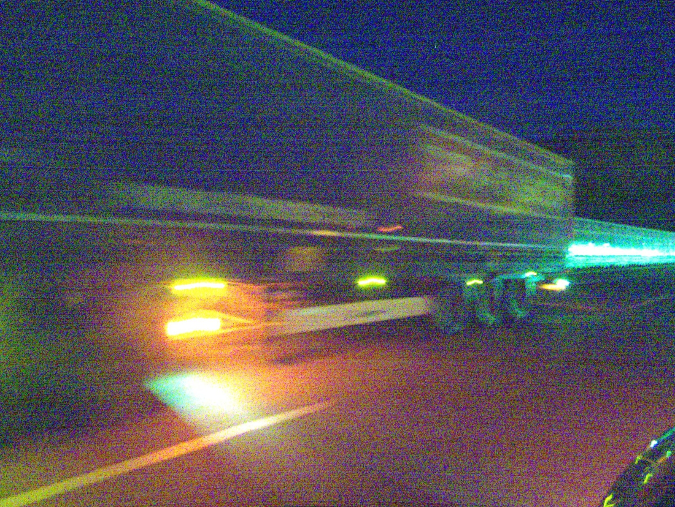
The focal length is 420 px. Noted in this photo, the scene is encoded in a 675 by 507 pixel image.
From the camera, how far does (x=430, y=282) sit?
759 centimetres

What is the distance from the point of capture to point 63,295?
3.83 metres

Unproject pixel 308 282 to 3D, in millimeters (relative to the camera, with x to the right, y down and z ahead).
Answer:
(-399, 381, 5746)

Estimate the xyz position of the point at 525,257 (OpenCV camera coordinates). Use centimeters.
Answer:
(410, 7, 940)

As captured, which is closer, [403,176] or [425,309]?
[403,176]

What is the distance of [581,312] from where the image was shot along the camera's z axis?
1075 cm

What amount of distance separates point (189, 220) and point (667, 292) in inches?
750

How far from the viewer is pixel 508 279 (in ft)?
30.9

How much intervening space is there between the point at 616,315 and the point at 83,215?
1134 centimetres

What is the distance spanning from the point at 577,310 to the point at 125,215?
1104 centimetres

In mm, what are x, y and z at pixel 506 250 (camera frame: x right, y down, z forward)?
(3452, -65, 8798)

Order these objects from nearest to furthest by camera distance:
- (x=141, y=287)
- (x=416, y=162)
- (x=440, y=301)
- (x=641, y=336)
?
1. (x=141, y=287)
2. (x=416, y=162)
3. (x=440, y=301)
4. (x=641, y=336)

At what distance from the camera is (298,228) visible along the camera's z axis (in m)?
4.98

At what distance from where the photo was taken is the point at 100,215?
3.48 m

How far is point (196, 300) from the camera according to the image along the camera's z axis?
15.6 feet

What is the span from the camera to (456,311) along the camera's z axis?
25.4 ft

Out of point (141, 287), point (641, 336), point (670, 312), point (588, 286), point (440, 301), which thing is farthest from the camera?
point (588, 286)

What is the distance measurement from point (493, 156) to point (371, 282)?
3830mm

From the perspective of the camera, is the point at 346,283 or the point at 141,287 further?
the point at 346,283

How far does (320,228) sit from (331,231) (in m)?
0.21

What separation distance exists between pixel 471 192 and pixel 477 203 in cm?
31

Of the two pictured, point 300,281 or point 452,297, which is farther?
point 452,297

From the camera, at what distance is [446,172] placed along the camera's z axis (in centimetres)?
729
